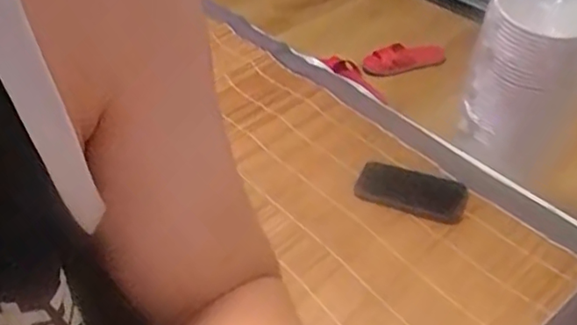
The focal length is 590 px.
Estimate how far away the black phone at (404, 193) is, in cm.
85.2
